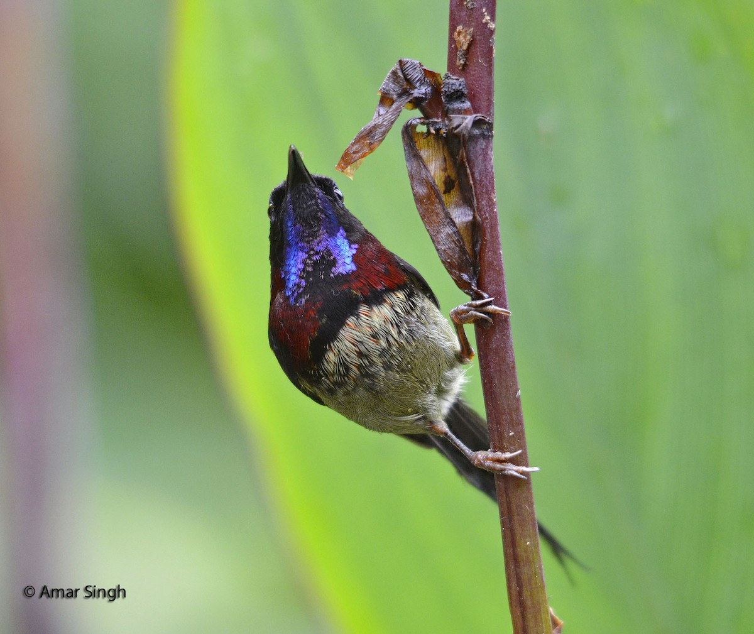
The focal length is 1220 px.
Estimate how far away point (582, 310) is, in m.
0.34
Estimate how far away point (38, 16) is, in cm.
46.0
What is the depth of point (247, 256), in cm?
39.8
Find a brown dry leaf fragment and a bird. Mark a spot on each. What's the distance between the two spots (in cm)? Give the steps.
Brown dry leaf fragment: pixel (442, 200), depth: about 25.4 cm
Bird: pixel (373, 332), depth: about 32.8 cm
Offset in the image plane: about 3.2 cm
Depth offset = 32.8 - 25.4 = 7.4 cm
Straight-line distance = sqrt(offset in the image plane^2 + depth offset^2) = sqrt(3.2^2 + 7.4^2) = 8.1 cm
